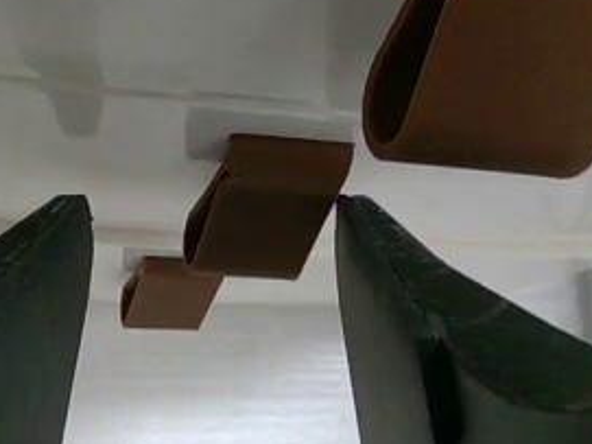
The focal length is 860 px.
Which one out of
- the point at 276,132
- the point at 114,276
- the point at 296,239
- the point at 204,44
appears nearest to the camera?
the point at 204,44

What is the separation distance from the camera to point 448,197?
16.5 centimetres

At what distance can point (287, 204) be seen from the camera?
0.454 feet

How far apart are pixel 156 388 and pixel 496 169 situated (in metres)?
0.194

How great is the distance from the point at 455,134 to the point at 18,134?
0.071 metres

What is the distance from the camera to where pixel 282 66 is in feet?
0.342

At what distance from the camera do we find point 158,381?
25.9 cm

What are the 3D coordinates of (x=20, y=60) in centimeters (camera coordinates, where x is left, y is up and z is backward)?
(3.3, 1.9, -10.0)

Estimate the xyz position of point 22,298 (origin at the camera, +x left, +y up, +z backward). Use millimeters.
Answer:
(34, -9, -105)

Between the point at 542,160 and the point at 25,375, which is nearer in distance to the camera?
the point at 542,160

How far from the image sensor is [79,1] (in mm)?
87

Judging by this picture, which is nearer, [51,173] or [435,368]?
[435,368]

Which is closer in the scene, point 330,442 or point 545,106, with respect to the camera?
point 545,106

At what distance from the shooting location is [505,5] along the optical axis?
70 millimetres

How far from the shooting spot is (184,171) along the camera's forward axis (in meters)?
0.140

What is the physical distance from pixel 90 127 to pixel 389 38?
2.24 inches

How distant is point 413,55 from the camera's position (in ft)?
0.253

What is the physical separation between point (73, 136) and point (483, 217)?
0.094m

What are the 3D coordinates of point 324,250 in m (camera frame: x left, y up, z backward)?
(-0.007, -0.006, -0.208)

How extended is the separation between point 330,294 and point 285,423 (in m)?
0.041

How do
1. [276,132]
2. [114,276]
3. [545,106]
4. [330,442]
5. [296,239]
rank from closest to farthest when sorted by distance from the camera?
[545,106] → [276,132] → [296,239] → [114,276] → [330,442]

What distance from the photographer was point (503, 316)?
9.3cm

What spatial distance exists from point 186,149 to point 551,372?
0.234ft
